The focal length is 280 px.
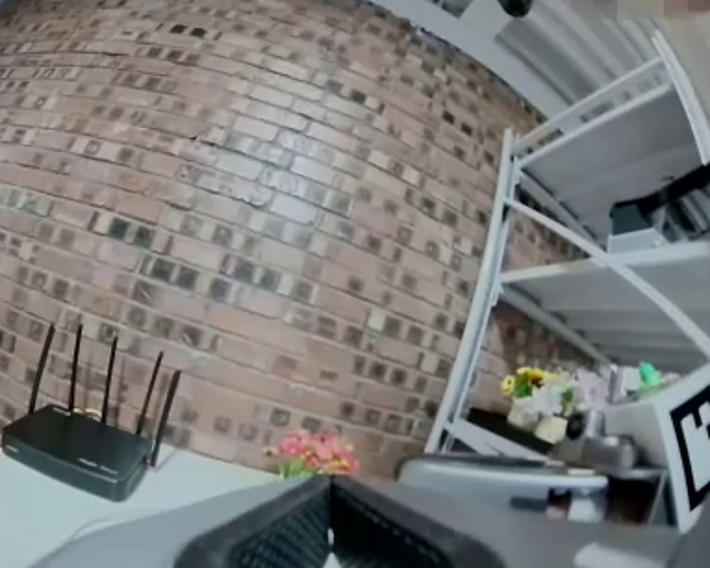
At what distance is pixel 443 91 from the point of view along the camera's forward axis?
2.914 feet

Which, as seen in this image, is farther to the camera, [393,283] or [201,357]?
[393,283]

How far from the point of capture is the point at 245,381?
568mm

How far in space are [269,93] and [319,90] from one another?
139 mm

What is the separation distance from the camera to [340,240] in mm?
689

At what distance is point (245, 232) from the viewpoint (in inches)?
24.29

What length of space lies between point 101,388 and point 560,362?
1.448 m

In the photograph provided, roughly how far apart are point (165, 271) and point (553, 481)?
2.269ft

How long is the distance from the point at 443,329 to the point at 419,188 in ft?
1.295

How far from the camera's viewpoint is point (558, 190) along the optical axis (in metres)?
0.891

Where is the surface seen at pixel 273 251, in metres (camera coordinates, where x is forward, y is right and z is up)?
(0.632, -0.186, 0.079)

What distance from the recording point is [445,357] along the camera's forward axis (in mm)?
748

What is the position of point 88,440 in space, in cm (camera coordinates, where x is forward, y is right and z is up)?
(30.0, -45.9, -25.3)

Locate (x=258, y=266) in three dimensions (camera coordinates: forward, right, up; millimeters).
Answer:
(616, -217, 45)

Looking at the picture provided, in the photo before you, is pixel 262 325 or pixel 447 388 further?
pixel 447 388

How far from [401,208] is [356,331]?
34.8 cm

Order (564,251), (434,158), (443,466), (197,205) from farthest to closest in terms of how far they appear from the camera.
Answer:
1. (564,251)
2. (434,158)
3. (197,205)
4. (443,466)

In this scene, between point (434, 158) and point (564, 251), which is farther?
point (564, 251)

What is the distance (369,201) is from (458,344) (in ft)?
1.498

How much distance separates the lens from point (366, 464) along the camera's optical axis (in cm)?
63.1

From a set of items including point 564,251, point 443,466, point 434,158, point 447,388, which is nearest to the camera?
point 443,466

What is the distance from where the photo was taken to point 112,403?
453 millimetres

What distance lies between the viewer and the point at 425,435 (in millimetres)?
699
